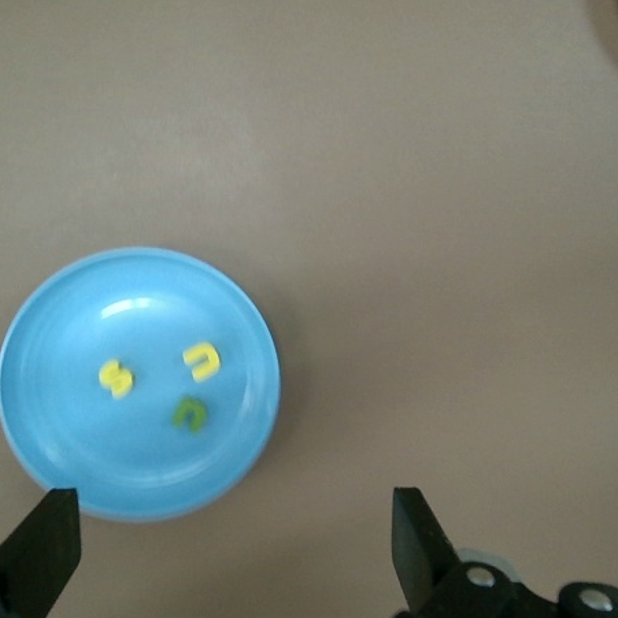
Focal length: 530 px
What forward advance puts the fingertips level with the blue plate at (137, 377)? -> 23.0 centimetres
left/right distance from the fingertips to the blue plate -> Left: 9.0 centimetres
